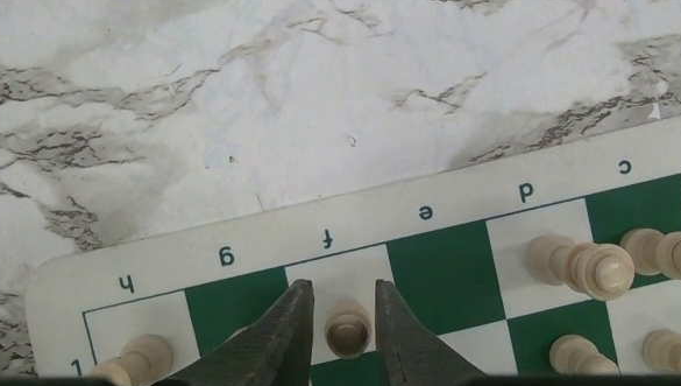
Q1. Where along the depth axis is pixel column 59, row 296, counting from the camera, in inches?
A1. Depth: 7.2 in.

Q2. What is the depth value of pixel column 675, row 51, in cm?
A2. Somewhere near 18.1 cm.

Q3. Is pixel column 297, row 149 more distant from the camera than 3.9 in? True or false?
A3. True

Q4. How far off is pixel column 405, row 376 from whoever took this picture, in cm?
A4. Depth: 7.7 cm.

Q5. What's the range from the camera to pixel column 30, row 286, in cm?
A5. Around 18.5 cm.

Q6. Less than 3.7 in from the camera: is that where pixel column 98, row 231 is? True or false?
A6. False

